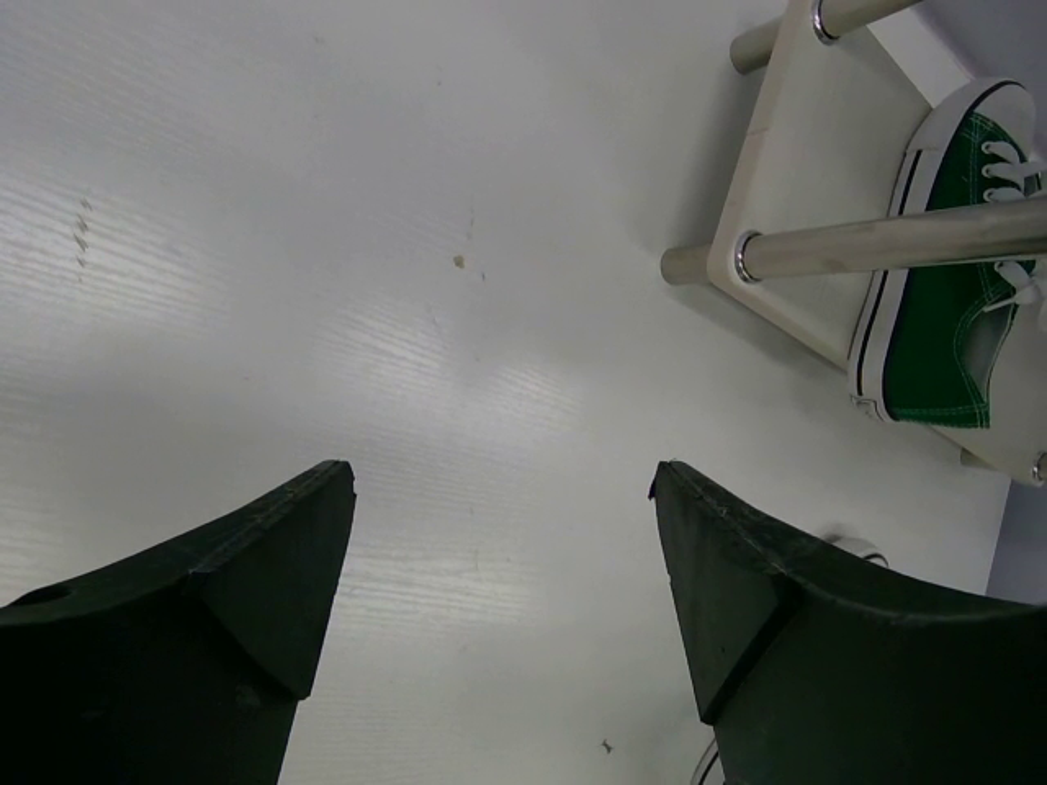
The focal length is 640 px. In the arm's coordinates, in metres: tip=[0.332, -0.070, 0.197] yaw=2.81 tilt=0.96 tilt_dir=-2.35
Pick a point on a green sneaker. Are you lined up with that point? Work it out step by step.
Green sneaker: pixel (933, 331)
Spot straight below the gripper: (310, 417)
Error right in the picture ≈ 0.360 m
Error up in the picture ≈ 0.044 m
Picture right, in the arm's axes = (cos(yaw), sin(yaw)) = (cos(2.81), sin(2.81)) = (-0.946, 0.326)
Picture up, in the arm's axes = (-sin(yaw), cos(yaw)) = (-0.326, -0.946)
Move = error right × picture right + error up × picture up = 0.360 × (-0.946, 0.326) + 0.044 × (-0.326, -0.946) = (-0.355, 0.076) m
Target = tip + move = (0.332, -0.070) + (-0.355, 0.076) = (-0.023, 0.006) m
Distance to move = √((-0.355)² + 0.076²) = 0.363 m
Lined up (within 0.02 m)? 0.363 ≥ 0.02, so no
